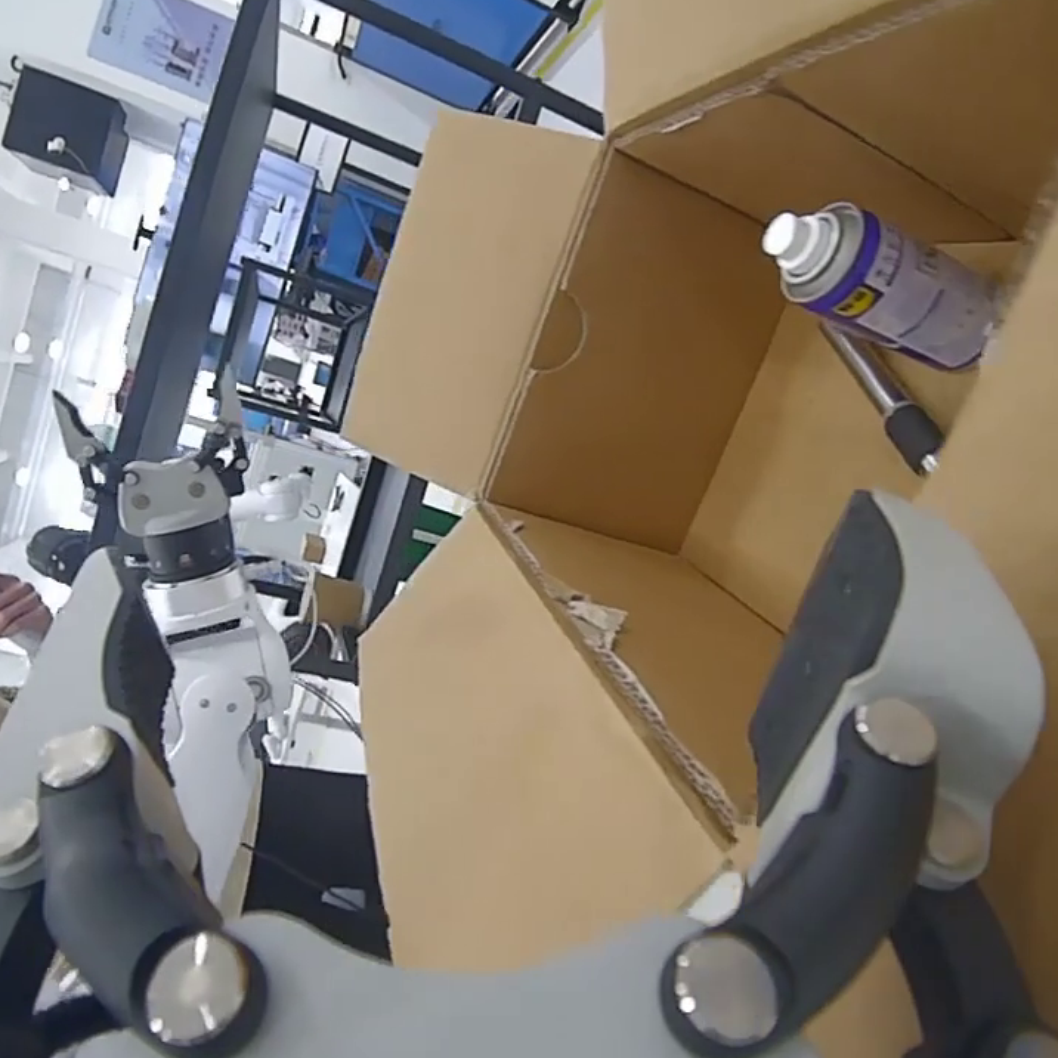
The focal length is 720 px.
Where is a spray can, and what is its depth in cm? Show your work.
Position in the image: (851, 268)
Edges: (854, 330), (902, 233)
Apparent size = sqrt((902 - 854)**2 + (330 - 233)**2) = 108 px
Actual size ~ 4.2 cm
Depth = focal length * actual size / apparent size = 720 * 4.2 / 108 = 28.0 cm
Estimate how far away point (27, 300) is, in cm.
521.9
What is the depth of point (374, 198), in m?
3.222
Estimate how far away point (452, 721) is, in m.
0.311
